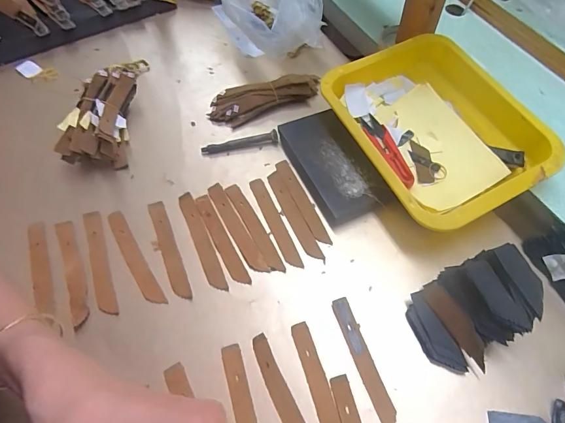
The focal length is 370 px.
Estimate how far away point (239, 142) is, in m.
0.468
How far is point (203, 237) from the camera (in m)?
0.404
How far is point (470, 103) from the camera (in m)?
0.424
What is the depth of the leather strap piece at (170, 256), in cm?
40.2
